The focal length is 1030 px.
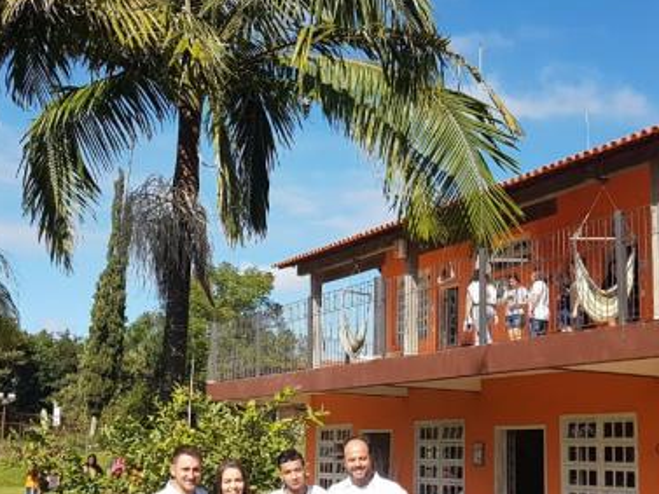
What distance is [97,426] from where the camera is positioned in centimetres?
747

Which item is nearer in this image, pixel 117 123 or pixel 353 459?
pixel 353 459

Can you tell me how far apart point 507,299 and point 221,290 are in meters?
38.1

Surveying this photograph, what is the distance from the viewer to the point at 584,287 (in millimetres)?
11810

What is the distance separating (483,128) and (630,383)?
5.14m

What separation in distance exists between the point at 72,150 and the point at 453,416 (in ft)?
28.9

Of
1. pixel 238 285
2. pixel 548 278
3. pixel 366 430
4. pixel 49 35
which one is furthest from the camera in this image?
pixel 238 285

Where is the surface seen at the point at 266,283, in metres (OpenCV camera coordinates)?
(-3.24, 1.88, 52.76)

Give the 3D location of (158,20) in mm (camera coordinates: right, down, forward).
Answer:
(-1307, -1731, 7833)

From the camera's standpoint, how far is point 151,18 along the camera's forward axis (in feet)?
25.1

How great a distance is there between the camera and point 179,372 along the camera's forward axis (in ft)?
31.8

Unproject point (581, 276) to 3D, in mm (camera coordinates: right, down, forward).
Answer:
(2816, 335, 11801)

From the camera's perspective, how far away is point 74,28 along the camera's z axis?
8220mm

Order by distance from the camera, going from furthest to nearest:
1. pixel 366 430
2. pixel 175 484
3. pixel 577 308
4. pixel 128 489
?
pixel 366 430 > pixel 577 308 > pixel 128 489 > pixel 175 484

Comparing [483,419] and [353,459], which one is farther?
[483,419]

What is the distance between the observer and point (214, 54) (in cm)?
864

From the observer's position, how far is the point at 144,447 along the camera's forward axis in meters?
6.89

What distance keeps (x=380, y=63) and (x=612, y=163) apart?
3.73m

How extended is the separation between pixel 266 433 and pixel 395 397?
438 inches

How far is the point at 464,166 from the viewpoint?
933 cm

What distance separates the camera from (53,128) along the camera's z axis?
377 inches

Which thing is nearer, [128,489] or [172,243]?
[128,489]

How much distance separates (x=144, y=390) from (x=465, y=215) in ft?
11.1
